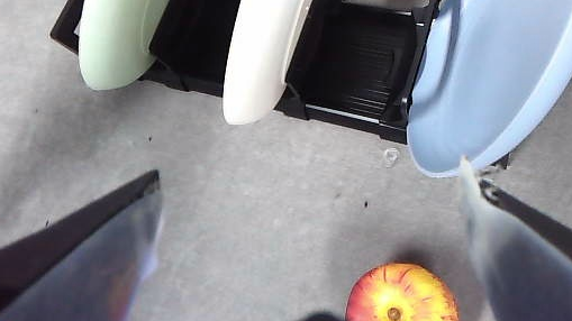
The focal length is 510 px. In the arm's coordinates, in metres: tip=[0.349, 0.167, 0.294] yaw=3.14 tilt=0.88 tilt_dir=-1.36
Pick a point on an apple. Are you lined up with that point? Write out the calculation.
Apple: at (401, 308)
Spot straight below the gripper: (395, 284)
Gap right in the picture ≈ 0.002 m
Gap up in the picture ≈ -0.014 m
Picture right, in the arm's axes = (cos(yaw), sin(yaw)) = (cos(3.14), sin(3.14)) = (-1.000, 0.002)
Picture up, in the arm's axes = (-sin(yaw), cos(yaw)) = (-0.002, -1.000)
Move = gap right × picture right + gap up × picture up = 0.002 × (-1.000, 0.002) + (-0.014) × (-0.002, -1.000) = (-0.002, 0.014) m
Target = tip + move = (0.349, 0.167) + (-0.002, 0.014) = (0.347, 0.181) m
Distance to move = √((-0.002)² + 0.014²) = 0.014 m
Lined up (within 0.02 m)? 0.014 < 0.02, so yes
